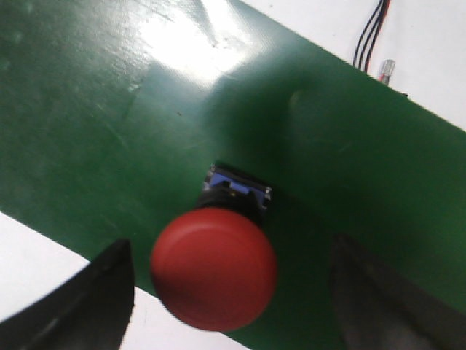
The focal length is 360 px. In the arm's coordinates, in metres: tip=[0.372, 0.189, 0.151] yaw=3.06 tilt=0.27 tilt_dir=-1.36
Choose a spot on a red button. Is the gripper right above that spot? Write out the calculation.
Red button: pixel (214, 262)
Spot straight below the gripper: (239, 265)
Offset right in the picture ~ -0.006 m
Offset up in the picture ~ 0.005 m
Picture right, in the arm's axes = (cos(yaw), sin(yaw)) = (cos(3.06), sin(3.06)) = (-0.997, 0.082)
Picture up, in the arm's axes = (-sin(yaw), cos(yaw)) = (-0.082, -0.997)
Move = offset right * picture right + offset up * picture up = -0.006 * (-0.997, 0.082) + 0.005 * (-0.082, -0.997) = (0.006, -0.005) m
Goal = tip + move = (0.372, 0.189) + (0.006, -0.005) = (0.378, 0.184) m
Length of the move = sqrt(0.006**2 + (-0.005)**2) = 0.008 m
Lined up (within 0.02 m)? 0.008 < 0.02, so yes
